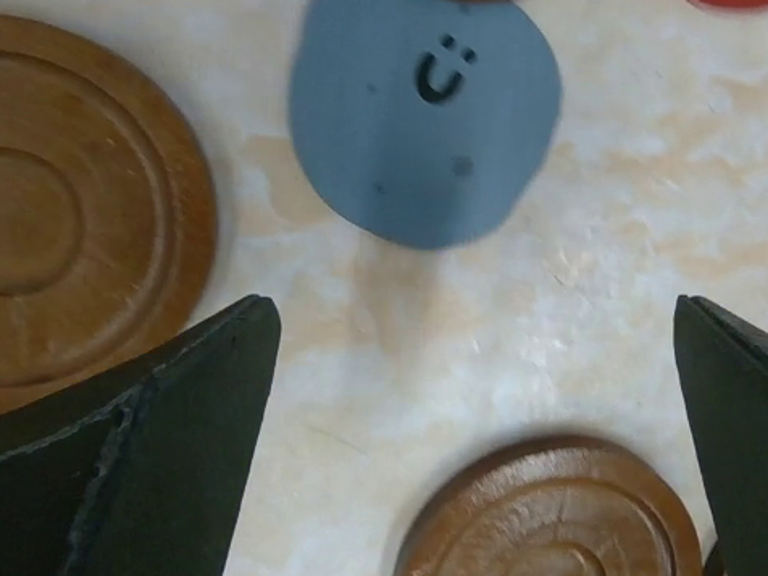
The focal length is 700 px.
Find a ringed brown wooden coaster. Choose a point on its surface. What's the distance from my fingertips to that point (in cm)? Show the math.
Where the fingertips would meet: at (472, 315), depth ≈ 14.9 cm
Ringed brown wooden coaster: at (554, 530), depth ≈ 23.3 cm
Forward = object depth - fingertip depth = 23.3 - 14.9 = 8.4 cm
Right of the fingertips ≈ 2.7 cm
Down from the fingertips ≈ 8.3 cm
Distance = sqrt(forward^2 + right^2 + down^2) = sqrt(8.4^2 + 2.7^2 + 8.3^2) = 12.1 cm
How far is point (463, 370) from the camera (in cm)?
22.7
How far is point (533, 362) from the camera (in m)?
0.232
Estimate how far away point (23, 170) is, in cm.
18.5
